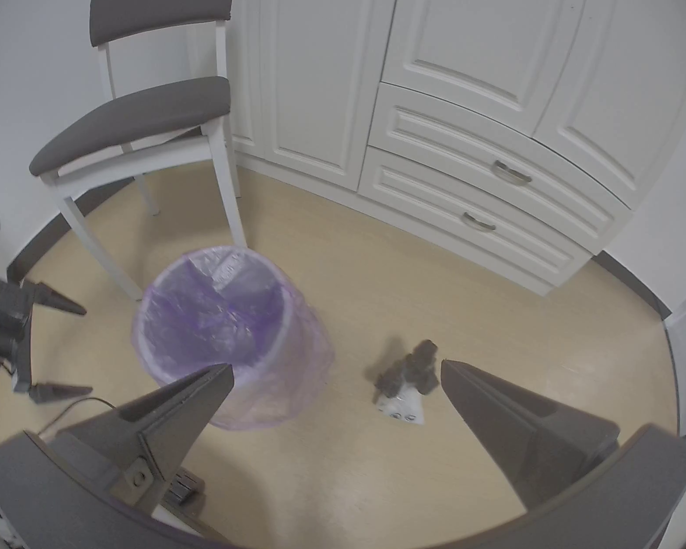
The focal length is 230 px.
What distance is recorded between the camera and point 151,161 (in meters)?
0.27

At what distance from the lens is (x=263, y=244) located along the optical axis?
668 mm

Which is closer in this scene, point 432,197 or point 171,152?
point 171,152

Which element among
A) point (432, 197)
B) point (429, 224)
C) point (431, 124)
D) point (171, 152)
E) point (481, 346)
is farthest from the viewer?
point (429, 224)

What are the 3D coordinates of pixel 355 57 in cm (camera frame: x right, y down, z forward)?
(3.8, -54.3, 42.3)

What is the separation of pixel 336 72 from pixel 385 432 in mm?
879

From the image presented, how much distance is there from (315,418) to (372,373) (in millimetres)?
159

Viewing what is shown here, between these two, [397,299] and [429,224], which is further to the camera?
[429,224]

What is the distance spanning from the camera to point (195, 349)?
1.041 ft

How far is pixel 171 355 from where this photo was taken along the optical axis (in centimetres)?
25.7

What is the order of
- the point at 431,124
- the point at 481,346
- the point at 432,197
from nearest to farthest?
the point at 431,124 < the point at 481,346 < the point at 432,197

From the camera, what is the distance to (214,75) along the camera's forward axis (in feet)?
1.88

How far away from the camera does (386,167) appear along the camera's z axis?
63.3 centimetres

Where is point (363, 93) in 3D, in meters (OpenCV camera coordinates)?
(0.059, -0.476, 0.494)

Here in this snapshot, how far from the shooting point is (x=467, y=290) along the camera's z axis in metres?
0.68

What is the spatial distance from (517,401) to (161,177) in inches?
49.37

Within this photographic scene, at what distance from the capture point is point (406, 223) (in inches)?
29.99

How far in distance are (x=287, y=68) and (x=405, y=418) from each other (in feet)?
3.11

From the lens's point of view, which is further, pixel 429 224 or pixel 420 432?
pixel 429 224

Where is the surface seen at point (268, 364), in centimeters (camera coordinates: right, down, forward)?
(-9.0, 11.1, 26.2)

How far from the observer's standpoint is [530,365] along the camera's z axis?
0.55 m

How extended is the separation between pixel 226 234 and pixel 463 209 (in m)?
0.74

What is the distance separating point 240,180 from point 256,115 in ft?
0.92
